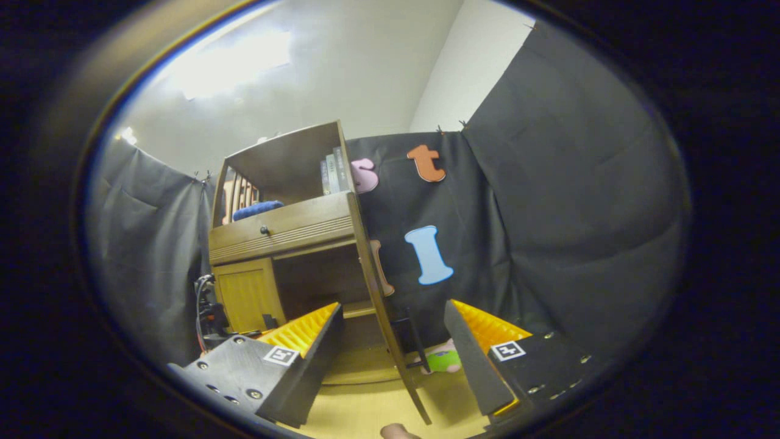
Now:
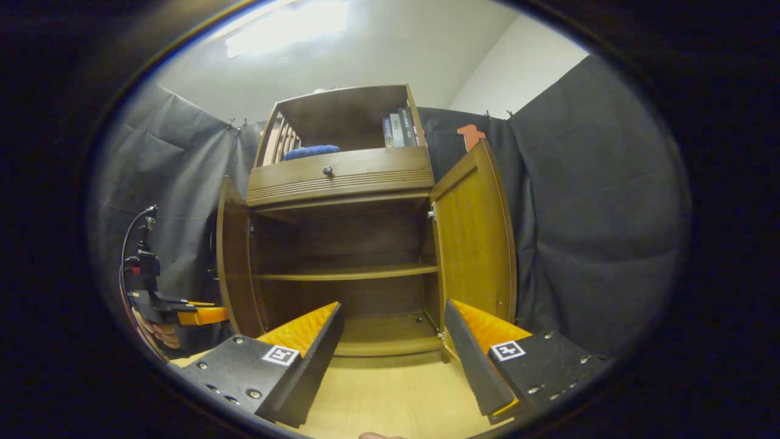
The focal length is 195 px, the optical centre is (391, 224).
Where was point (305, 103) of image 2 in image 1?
[248, 156]
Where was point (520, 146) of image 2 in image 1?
[477, 156]
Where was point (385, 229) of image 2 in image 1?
[344, 269]
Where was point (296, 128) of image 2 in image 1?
[249, 179]
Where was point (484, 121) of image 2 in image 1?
[436, 138]
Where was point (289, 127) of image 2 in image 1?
[242, 178]
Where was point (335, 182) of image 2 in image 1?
[273, 239]
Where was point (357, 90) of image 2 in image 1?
[291, 136]
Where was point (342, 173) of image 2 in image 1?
[278, 230]
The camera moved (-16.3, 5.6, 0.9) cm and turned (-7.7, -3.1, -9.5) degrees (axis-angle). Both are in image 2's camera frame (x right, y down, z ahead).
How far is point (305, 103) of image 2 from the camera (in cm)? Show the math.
Same point in image 1: (248, 156)
Lens distortion: too large to triangulate
Depth by eye ≈ 62.9 cm
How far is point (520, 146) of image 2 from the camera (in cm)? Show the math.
Same point in image 1: (477, 156)
Lens distortion: too large to triangulate
Depth by eye ≈ 97.9 cm
